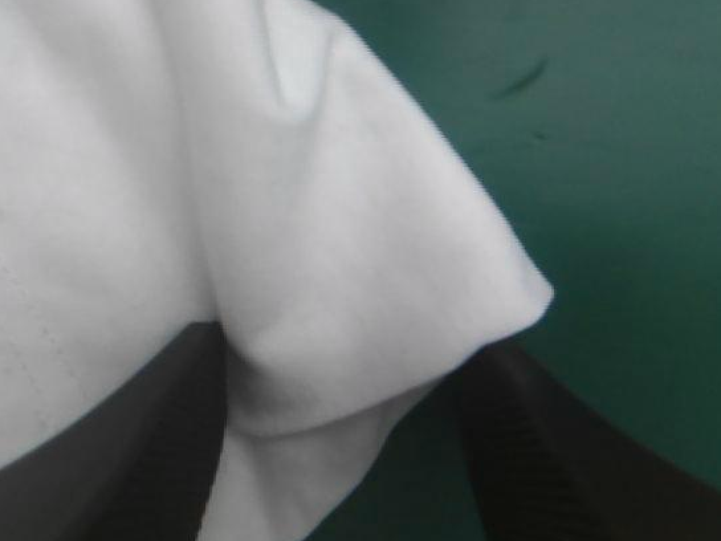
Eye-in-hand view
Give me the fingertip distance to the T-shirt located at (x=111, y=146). 0.06 m
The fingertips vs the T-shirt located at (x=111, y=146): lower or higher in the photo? lower
